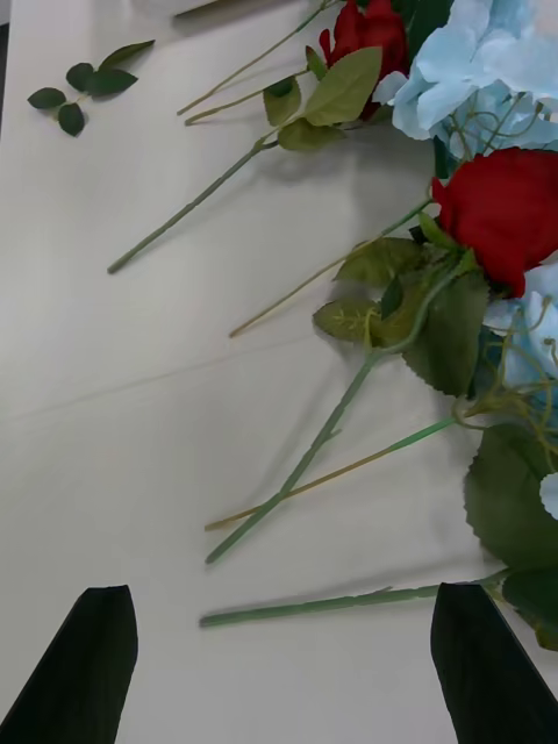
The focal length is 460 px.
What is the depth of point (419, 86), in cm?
27.7
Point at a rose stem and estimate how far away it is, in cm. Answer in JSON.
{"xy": [326, 433], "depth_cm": 30.5}
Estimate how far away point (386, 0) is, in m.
0.344
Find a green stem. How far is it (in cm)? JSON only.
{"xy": [258, 145], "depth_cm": 42.0}
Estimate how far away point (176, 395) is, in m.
0.339
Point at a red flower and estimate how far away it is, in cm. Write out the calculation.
Pixel: (510, 213)
Opposite edges: (495, 151), (495, 280)
Apparent span = 280 - 151 = 129 px
Real span ≈ 7.3 cm
Depth = focal length * real span / apparent span = 460 * 7.3 / 129 = 26.0 cm
